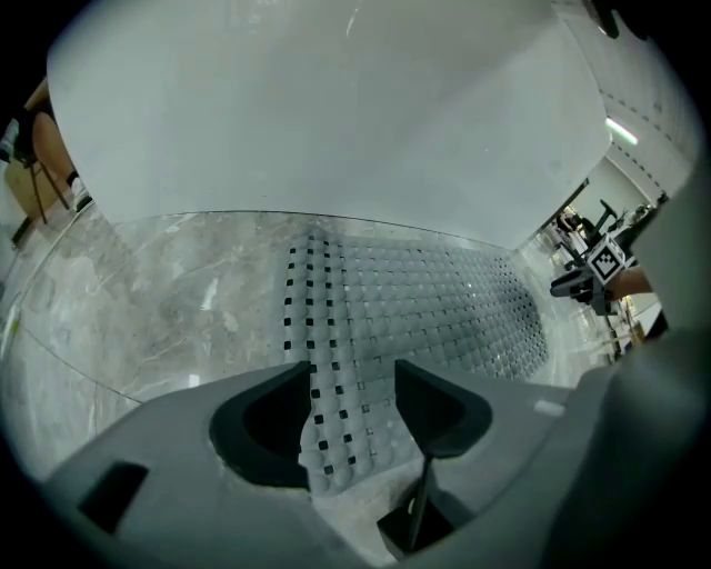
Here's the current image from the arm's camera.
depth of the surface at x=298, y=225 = 30.9 cm
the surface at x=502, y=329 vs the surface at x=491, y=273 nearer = the surface at x=502, y=329
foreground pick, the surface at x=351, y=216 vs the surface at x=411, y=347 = the surface at x=411, y=347
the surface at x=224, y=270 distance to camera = 22.8 cm
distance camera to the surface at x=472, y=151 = 22.8 cm
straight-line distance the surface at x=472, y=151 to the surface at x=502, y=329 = 37.4 cm
